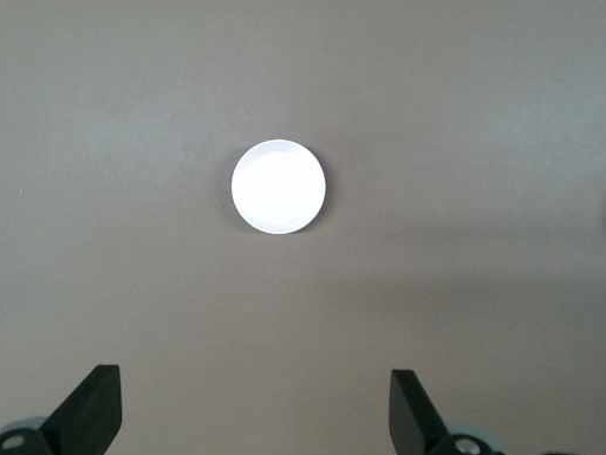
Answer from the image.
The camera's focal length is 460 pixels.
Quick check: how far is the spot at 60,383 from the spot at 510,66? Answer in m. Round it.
0.77 m
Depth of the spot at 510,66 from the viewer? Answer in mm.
606 mm
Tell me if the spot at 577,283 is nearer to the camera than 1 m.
yes
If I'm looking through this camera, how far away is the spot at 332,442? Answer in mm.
667 mm
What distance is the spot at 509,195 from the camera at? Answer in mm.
626 mm
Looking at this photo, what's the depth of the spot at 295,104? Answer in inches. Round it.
24 in
